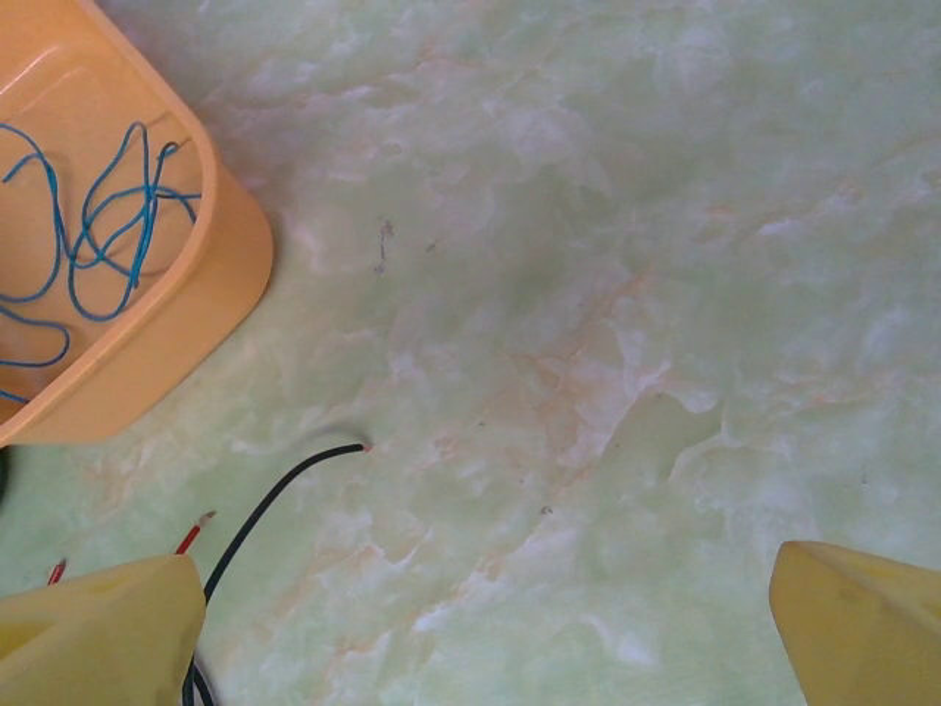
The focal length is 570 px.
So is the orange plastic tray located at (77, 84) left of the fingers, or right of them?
left
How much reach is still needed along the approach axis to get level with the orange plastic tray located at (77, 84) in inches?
11.0
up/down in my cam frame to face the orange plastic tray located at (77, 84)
up
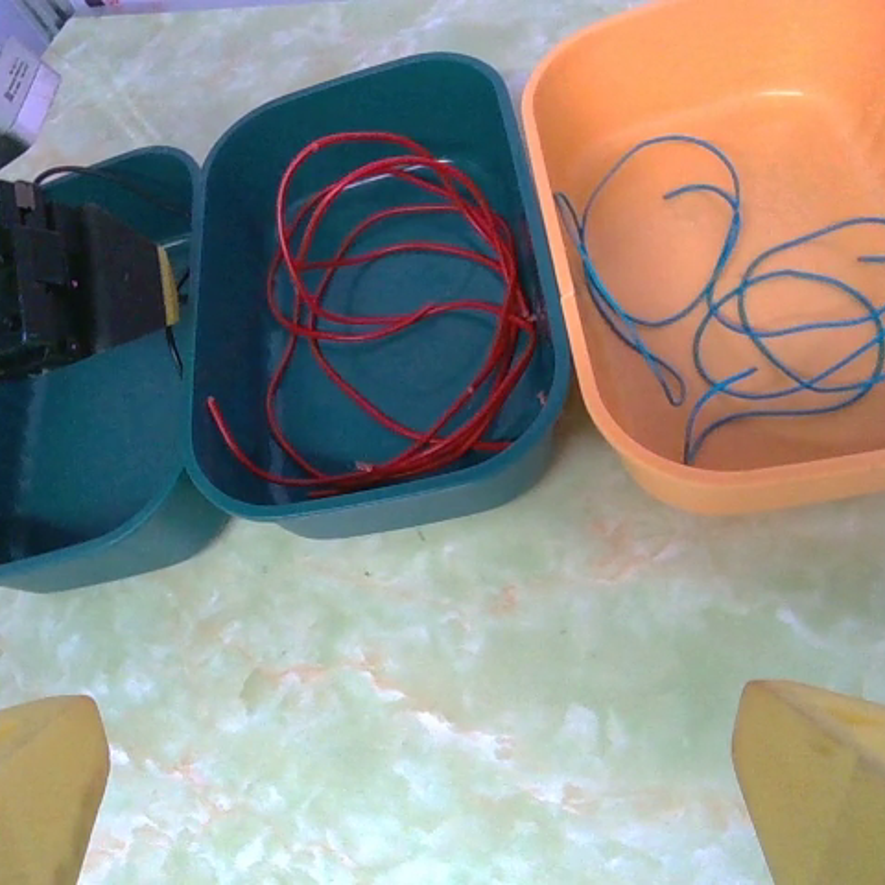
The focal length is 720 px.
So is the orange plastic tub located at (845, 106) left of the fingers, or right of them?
right
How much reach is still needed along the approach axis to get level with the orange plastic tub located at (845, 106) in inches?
12.0
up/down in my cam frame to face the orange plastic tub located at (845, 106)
up
